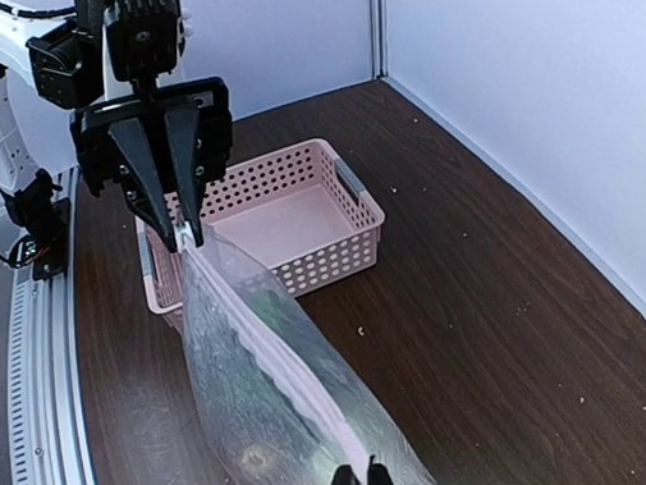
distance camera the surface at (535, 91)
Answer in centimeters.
The camera is 56.3 cm from the surface at (535, 91).
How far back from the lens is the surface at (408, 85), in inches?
The depth is 35.6 in.
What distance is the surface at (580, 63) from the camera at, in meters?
It's 0.464 m away.
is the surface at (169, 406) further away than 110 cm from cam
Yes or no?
No
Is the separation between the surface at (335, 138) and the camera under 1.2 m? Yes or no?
Yes
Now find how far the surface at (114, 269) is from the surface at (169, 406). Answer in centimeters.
That's roughly 25.8 cm.
